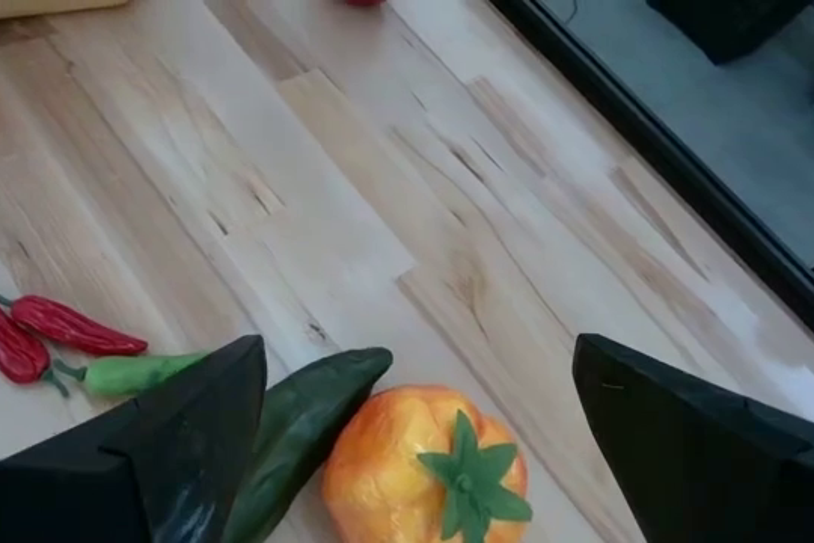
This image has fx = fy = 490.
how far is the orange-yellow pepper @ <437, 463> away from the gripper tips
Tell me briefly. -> Looks like 8.1 cm.
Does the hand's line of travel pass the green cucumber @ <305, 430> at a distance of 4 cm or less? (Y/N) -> N.
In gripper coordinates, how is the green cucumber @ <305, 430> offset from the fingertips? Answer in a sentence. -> In the tool frame, the offset from the fingertips to the green cucumber @ <305, 430> is 4.2 cm to the left, 7.8 cm down and 7.3 cm forward.
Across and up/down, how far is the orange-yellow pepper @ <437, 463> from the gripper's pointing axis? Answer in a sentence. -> Go 1.0 cm to the right and 6.8 cm down.
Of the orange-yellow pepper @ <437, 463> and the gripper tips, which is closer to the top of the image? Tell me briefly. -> The gripper tips are closer to the top edge than the orange-yellow pepper @ <437, 463>.
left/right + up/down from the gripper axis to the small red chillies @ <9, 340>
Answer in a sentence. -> In the gripper frame, pointing the fingers straight at the small red chillies @ <9, 340> calls for a shift of 16.5 cm to the left and 4.1 cm down.
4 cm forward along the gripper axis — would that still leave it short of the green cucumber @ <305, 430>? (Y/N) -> Y.
